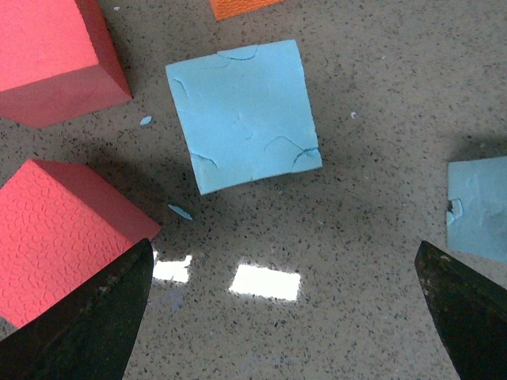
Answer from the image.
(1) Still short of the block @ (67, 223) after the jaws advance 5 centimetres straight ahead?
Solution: Nope
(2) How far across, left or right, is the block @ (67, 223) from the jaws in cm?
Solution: 8.8 to the left
